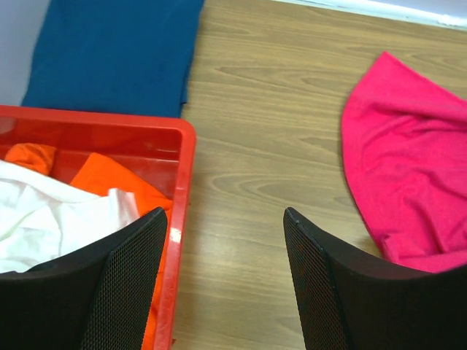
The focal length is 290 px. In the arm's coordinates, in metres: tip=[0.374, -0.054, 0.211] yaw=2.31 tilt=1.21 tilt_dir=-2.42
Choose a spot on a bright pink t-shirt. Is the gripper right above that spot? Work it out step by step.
Bright pink t-shirt: pixel (404, 124)
Going straight down, the gripper lands at: (223, 250)
Error right in the image ≈ 0.241 m
Error up in the image ≈ 0.162 m
Image right, in the arm's axes = (cos(yaw), sin(yaw)) = (cos(2.31), sin(2.31)) = (-0.674, 0.739)
Image up, in the arm's axes = (-sin(yaw), cos(yaw)) = (-0.739, -0.674)
Move = error right · image right + error up · image up = 0.241 · (-0.674, 0.739) + 0.162 · (-0.739, -0.674) = (-0.282, 0.069) m
New position = tip + move = (0.374, -0.054) + (-0.282, 0.069) = (0.092, 0.015) m
Distance to move = √((-0.282)² + 0.069²) = 0.290 m
Lined up (within 0.02 m)? 0.290 ≥ 0.02, so no
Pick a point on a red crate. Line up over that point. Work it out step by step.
Red crate: pixel (155, 147)
Going straight down, the gripper lands at: (223, 250)
Error right in the image ≈ -0.080 m
Error up in the image ≈ 0.112 m
Image right, in the arm's axes = (cos(yaw), sin(yaw)) = (cos(2.31), sin(2.31)) = (-0.674, 0.739)
Image up, in the arm's axes = (-sin(yaw), cos(yaw)) = (-0.739, -0.674)
Move = error right · image right + error up · image up = -0.080 · (-0.674, 0.739) + 0.112 · (-0.739, -0.674) = (-0.029, -0.135) m
New position = tip + move = (0.374, -0.054) + (-0.029, -0.135) = (0.345, -0.189) m
Distance to move = √((-0.029)² + (-0.135)²) = 0.138 m
Lined up to begin with (within 0.02 m)? 0.138 ≥ 0.02, so no
